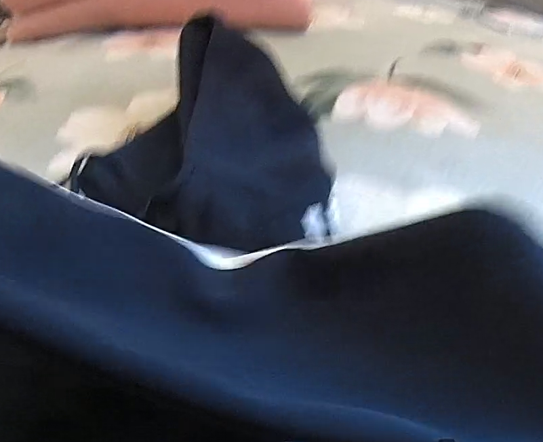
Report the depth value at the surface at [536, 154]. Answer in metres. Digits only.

0.528

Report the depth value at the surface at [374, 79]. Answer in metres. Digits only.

0.675

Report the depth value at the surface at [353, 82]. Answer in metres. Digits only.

0.659

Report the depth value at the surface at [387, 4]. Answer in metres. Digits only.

1.110

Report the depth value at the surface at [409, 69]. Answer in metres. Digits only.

0.721

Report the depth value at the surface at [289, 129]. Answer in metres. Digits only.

0.480

